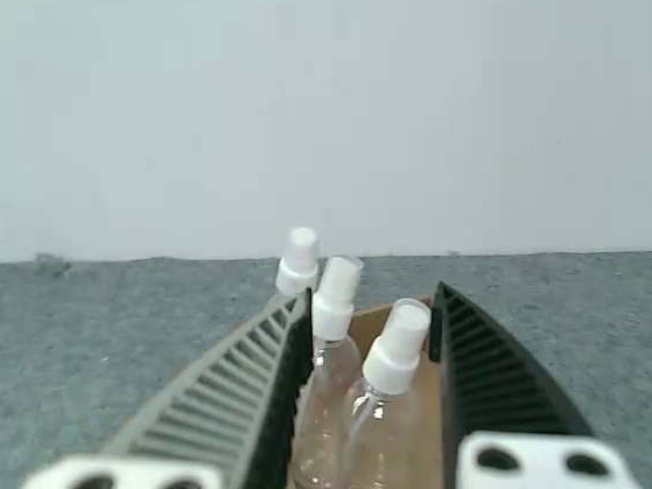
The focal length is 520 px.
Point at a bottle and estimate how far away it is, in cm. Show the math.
Position in the image: (381, 406)
Endpoints: (349, 391), (416, 397)
Apparent size = √((416 − 349)² + (397 − 391)²) = 67 px
Actual size ≈ 3.3 cm
Depth = focal length × actual size / apparent size = 520 × 3.3 / 67 = 25.6 cm
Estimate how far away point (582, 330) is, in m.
0.48
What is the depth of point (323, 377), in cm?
28.9
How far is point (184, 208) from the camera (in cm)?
52.1
